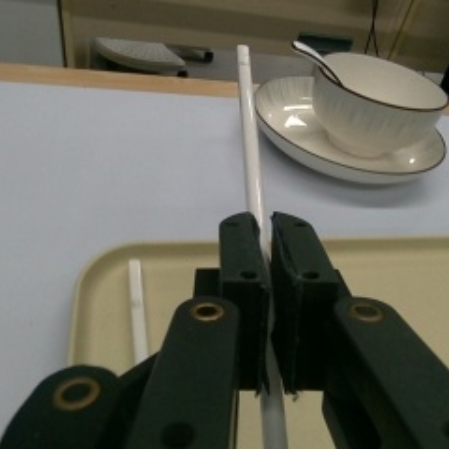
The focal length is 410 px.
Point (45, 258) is 0.0 centimetres above the work surface.
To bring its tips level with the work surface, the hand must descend 10.6 centimetres.
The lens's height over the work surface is 18.2 centimetres.
